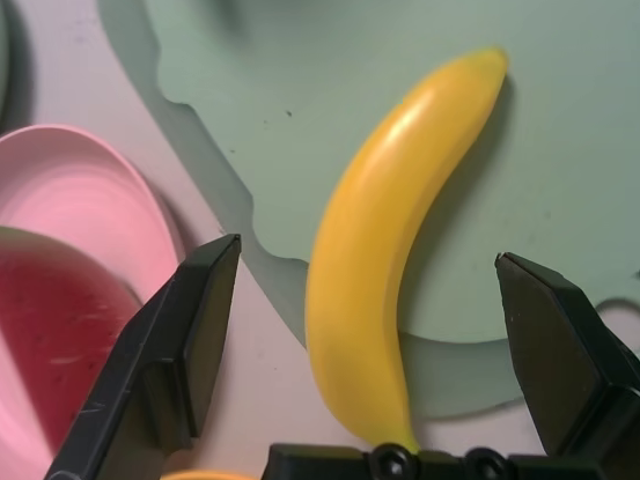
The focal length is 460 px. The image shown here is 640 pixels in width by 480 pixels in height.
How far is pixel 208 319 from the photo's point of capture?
0.306ft

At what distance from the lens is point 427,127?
0.162 metres

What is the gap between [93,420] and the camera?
68 millimetres

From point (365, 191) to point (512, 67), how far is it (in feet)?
0.240

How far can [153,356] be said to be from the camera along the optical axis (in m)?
0.079

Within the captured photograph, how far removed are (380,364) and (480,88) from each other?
10.8cm

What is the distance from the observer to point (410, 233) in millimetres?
170

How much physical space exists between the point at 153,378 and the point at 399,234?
109 mm

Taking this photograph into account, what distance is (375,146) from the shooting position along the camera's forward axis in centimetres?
16.6

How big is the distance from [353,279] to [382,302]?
0.014 metres

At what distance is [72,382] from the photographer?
0.212m

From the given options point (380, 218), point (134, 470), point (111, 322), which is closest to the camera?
point (134, 470)

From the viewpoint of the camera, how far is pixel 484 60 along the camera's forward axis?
6.45 inches

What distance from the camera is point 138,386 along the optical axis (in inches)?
2.96

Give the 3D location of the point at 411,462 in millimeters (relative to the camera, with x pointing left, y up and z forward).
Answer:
(-12, -29, 60)

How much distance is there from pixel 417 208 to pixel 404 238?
0.012m

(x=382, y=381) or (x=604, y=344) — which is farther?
(x=382, y=381)

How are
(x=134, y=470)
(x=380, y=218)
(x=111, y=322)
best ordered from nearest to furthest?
(x=134, y=470) → (x=380, y=218) → (x=111, y=322)

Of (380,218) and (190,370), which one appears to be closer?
(190,370)

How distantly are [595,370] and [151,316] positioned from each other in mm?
81

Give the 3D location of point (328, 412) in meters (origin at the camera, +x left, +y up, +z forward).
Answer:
(-0.004, -0.077, 0.203)

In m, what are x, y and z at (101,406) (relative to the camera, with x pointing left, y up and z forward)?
(0.034, -0.026, 0.071)
